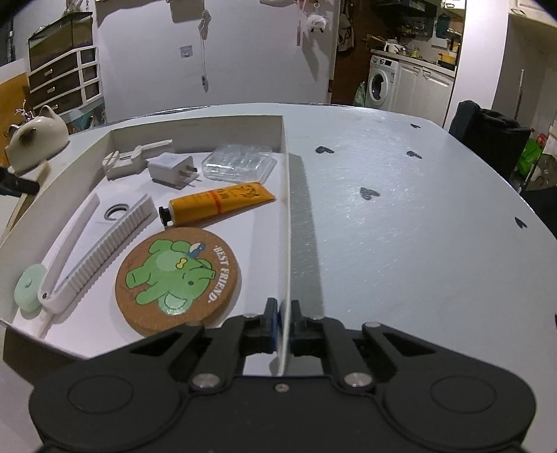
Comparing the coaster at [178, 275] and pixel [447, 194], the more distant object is pixel [447, 194].
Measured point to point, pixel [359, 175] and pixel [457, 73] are seventy-three inches apart.
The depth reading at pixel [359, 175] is twelve inches.
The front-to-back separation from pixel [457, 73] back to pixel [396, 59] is thirty inches.
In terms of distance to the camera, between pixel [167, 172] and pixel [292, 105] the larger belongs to pixel [292, 105].
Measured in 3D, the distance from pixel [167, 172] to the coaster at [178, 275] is six inches.
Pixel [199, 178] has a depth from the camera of eleven inches.
